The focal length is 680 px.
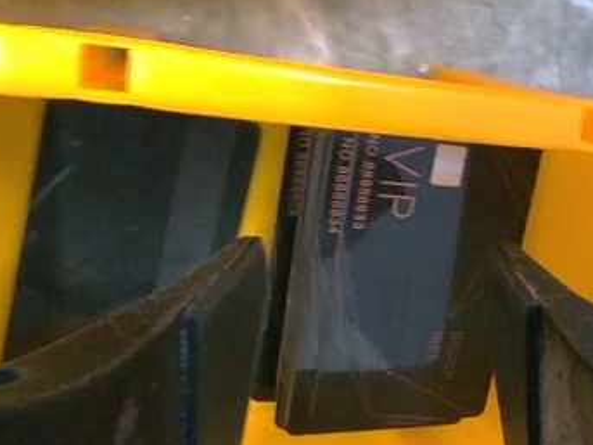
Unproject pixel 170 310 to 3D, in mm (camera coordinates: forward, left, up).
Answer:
(102, 18, -12)

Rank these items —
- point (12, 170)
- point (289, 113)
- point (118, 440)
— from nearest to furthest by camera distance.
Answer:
point (118, 440)
point (289, 113)
point (12, 170)

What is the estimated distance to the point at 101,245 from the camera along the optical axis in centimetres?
19.2

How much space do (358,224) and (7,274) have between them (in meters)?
0.090

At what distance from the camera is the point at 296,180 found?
18.1 centimetres

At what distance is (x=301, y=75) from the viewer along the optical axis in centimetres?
11.1

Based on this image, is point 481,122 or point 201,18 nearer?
point 481,122

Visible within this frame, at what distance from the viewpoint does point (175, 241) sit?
19.5 centimetres

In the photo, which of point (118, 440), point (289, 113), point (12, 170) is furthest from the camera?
point (12, 170)

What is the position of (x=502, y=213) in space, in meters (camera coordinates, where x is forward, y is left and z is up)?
(0.180, -0.056, 0.002)

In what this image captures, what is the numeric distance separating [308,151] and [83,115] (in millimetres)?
58

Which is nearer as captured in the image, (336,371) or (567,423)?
(567,423)

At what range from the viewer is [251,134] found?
189 mm

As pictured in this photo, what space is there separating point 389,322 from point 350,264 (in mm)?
21

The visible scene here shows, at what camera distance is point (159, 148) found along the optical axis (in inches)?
7.34

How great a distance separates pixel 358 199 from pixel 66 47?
0.087 metres

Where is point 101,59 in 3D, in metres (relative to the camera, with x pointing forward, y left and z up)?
(0.107, 0.029, 0.025)

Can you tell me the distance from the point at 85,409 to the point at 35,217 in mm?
129

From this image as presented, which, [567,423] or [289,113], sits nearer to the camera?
[567,423]

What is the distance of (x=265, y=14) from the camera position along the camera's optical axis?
18.3 cm

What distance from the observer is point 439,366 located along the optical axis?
0.193m

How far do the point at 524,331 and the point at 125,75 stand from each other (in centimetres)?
7.3

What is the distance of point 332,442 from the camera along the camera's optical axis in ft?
0.634
